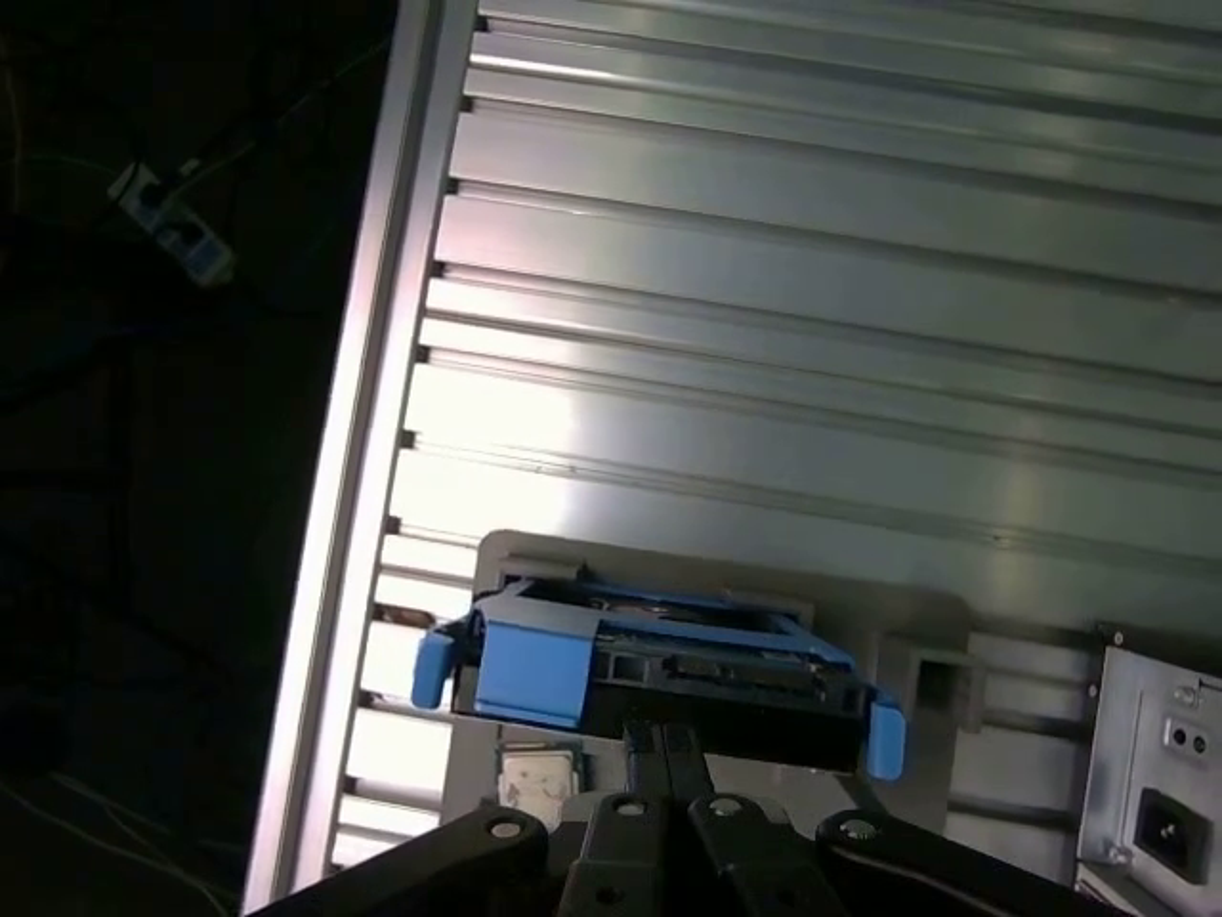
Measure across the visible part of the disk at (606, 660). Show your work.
Physical size ≈ 11.4 cm
Edge pixels: (424, 633), (896, 704)
Size in pixels = sqrt((896 - 424)^2 + (704 - 633)^2) = 477 px
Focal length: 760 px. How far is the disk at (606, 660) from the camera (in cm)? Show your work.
Depth = focal length * physical size / size in pixels = 760 * 11.4 / 477 = 18.2 cm
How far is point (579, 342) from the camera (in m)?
0.344
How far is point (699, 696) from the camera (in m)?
0.183
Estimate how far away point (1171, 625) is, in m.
0.330
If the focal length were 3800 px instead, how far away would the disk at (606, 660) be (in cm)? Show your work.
Depth = focal length * physical size / size in pixels = 3800 * 11.4 / 477 = 90.8 cm
